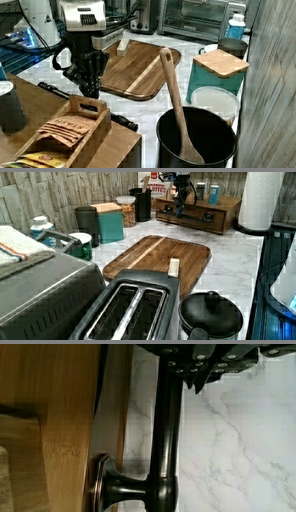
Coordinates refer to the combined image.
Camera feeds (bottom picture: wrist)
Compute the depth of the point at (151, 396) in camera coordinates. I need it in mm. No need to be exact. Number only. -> 250
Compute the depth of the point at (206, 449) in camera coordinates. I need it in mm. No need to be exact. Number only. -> 246
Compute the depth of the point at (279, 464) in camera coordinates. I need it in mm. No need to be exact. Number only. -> 243
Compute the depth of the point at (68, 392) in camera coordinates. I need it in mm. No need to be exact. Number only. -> 127
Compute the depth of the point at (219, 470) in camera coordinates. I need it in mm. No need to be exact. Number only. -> 244
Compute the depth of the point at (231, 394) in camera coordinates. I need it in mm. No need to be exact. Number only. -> 250
